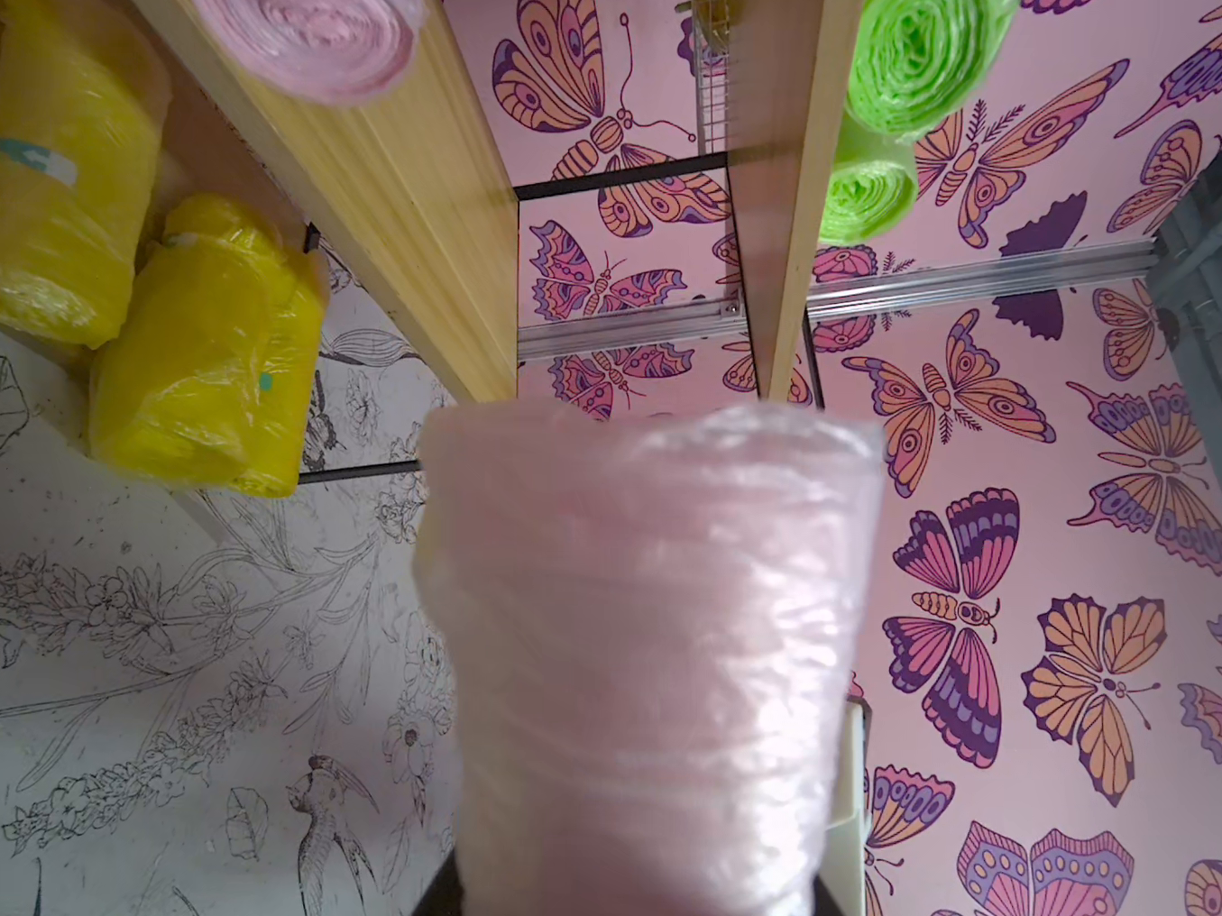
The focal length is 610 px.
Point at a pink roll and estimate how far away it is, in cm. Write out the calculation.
Pixel: (317, 29)
Endpoints: (215, 38), (415, 38)
Span in the image = 415 - 215 = 200 px
True span ≈ 5.2 cm
Depth = focal length × true span / span in the image = 610 × 5.2 / 200 = 15.9 cm
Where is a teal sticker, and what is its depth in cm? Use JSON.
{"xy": [53, 164], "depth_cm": 23.9}
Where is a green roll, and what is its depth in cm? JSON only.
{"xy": [937, 18], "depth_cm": 17.6}
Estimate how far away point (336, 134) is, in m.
0.217
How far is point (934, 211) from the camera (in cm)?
76.3
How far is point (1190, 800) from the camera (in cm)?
66.0
